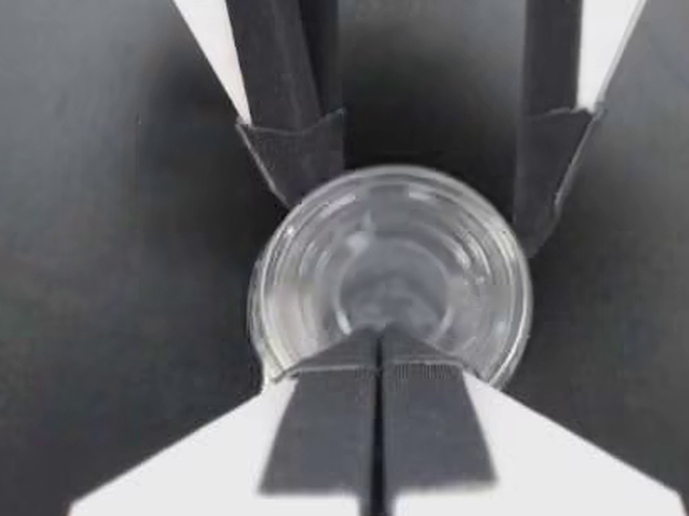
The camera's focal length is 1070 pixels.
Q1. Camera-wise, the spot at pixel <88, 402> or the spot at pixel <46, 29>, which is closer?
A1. spot at pixel <88, 402>

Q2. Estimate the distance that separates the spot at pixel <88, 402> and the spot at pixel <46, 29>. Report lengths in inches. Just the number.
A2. 3.5

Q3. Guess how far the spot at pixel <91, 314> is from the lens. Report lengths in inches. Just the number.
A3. 8.2

